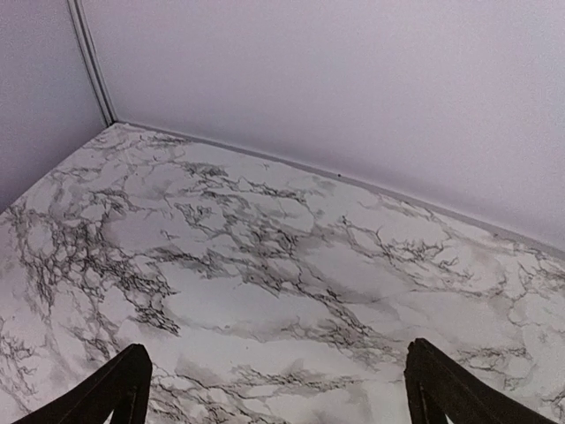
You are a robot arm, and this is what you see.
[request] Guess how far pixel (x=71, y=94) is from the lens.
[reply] 0.636 meters
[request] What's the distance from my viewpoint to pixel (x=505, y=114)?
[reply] 0.299 meters
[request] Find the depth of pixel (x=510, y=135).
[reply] 0.310 meters
